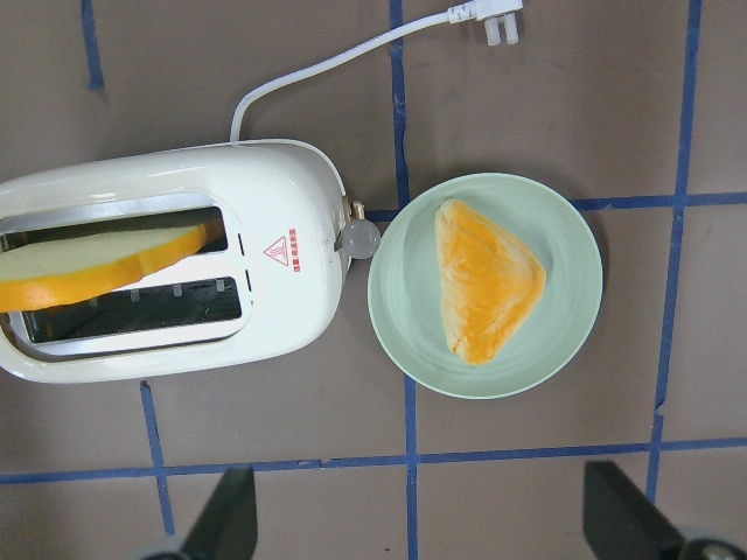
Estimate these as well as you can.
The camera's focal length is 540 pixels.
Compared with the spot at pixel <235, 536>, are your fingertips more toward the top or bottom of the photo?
top
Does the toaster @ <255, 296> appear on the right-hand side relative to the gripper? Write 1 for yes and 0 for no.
0
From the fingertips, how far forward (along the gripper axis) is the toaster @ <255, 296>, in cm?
16.3cm
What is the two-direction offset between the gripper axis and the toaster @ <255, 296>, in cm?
left by 8.3cm, up by 3.0cm
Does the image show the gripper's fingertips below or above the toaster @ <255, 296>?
below
